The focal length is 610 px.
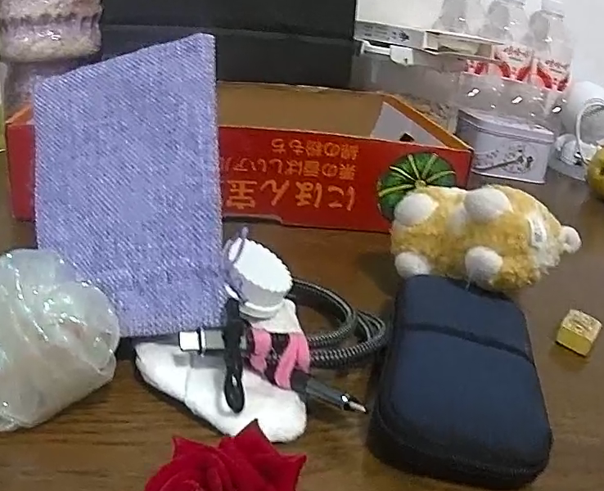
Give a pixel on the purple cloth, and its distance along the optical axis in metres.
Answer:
(128,189), 0.263 metres

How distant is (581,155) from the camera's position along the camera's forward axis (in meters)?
0.758

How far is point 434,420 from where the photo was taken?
0.212 metres

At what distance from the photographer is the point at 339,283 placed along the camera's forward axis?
362 millimetres

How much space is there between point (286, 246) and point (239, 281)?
0.496 ft

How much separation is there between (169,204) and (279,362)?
81 mm

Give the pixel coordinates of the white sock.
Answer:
(193, 382)

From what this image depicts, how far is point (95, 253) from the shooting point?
25.8cm

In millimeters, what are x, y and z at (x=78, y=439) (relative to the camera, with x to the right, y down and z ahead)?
(-84, 71, 210)

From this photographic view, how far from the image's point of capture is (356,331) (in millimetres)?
300

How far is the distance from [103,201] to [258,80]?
0.381 m

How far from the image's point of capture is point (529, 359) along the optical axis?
26.5 cm

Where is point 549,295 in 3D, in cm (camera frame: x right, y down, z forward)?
(16.9, 2.7, 39.2)

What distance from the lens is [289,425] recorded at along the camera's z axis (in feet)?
0.730

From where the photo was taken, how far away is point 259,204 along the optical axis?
0.420 meters

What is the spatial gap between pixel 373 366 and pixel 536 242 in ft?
0.334

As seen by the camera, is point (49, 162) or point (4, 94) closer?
point (49, 162)

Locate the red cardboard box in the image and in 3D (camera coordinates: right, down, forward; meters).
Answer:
(327, 183), at (0.018, -0.043, 0.421)

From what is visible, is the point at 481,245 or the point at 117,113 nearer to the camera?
the point at 117,113

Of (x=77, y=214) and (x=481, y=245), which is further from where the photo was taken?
(x=481, y=245)
